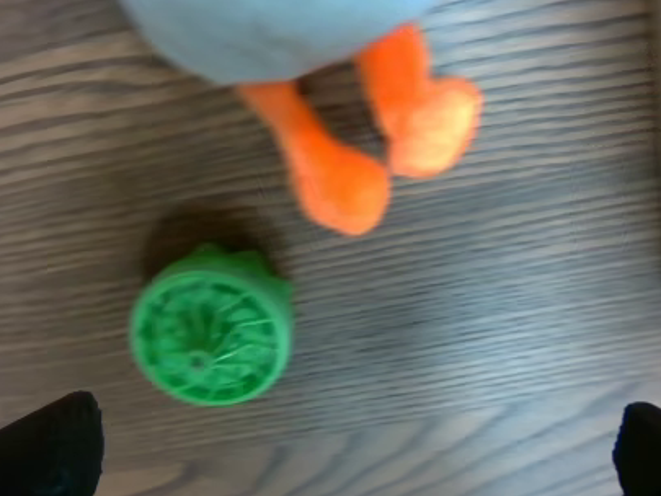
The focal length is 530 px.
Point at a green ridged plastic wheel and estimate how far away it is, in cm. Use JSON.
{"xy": [214, 305], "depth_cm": 16.4}
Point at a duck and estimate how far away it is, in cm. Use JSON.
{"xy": [257, 10], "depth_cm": 9.9}
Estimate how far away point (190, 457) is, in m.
0.216
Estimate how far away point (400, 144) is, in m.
0.144
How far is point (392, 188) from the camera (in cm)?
17.8
